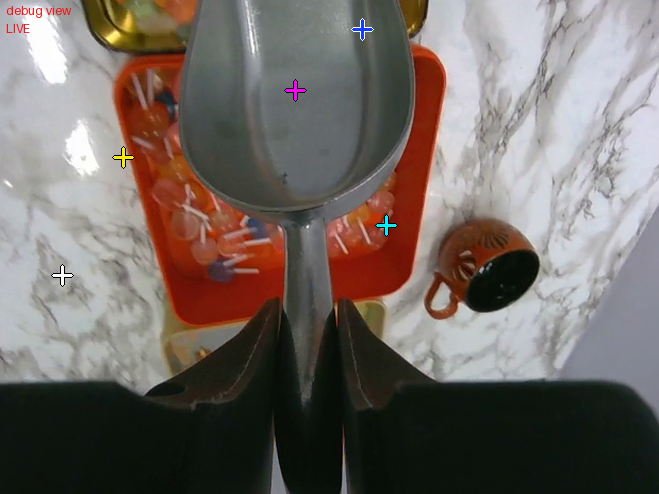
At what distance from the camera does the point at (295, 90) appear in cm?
16.1 cm.
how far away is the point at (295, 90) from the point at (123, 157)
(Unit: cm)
17.1 cm.
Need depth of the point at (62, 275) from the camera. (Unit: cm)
31.6 cm.
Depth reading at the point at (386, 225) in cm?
36.1 cm.
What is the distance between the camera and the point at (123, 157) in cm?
27.8 cm.
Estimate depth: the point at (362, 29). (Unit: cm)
15.9 cm.
